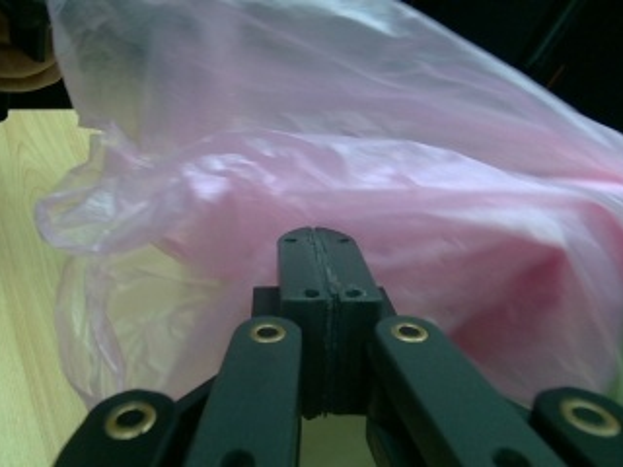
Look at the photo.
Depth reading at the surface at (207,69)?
16.1 centimetres
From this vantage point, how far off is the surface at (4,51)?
17.7 centimetres
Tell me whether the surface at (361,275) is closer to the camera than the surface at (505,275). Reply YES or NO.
YES
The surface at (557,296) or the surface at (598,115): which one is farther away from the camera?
The surface at (598,115)
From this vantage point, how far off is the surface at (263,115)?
16.2 centimetres
